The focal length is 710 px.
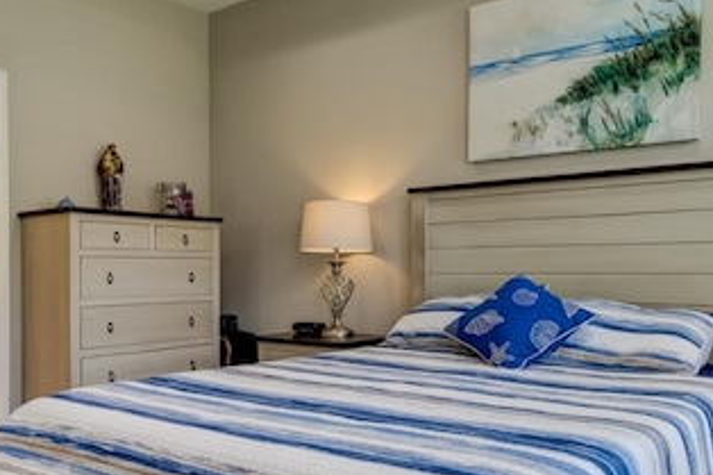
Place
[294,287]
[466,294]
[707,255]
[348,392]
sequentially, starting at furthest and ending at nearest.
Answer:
[294,287] → [466,294] → [707,255] → [348,392]

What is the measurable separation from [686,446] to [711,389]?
1.60 feet

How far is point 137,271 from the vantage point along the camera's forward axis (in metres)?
3.74

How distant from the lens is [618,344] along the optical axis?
2411 mm

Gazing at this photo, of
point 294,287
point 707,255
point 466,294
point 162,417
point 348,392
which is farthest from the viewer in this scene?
point 294,287

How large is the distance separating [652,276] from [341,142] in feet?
6.23

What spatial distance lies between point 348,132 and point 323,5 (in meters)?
0.77

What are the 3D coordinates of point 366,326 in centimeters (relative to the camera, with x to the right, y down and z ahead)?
(6, 49, 390)

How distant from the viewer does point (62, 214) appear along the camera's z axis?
3.51 meters

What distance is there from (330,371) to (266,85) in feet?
8.39

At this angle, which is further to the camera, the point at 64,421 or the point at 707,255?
the point at 707,255

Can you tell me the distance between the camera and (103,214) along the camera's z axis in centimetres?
356

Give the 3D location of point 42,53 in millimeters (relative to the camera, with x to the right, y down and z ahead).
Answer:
(-1706, -994, 3911)

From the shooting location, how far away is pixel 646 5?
295 cm

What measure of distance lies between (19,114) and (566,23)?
9.21 ft

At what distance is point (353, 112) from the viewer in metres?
4.01

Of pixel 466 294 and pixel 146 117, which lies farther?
pixel 146 117

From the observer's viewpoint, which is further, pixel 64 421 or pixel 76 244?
pixel 76 244

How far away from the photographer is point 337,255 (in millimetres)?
3892

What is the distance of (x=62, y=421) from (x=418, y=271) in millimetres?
2151

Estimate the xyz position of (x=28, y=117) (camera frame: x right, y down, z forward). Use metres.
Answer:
(-1.75, -0.64, 3.84)

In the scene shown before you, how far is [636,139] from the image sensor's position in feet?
9.73

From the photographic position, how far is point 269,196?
4416mm
